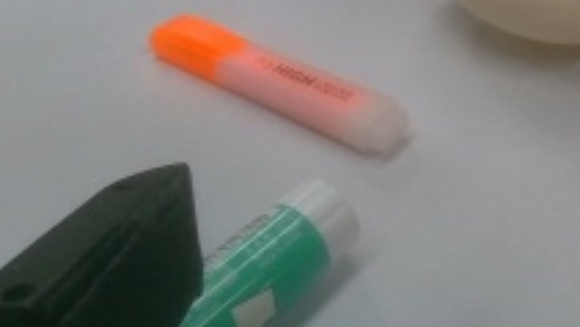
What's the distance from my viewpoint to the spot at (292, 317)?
Approximately 177 millimetres
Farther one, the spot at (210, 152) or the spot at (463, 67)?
The spot at (463, 67)
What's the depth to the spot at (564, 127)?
Approximately 233 millimetres
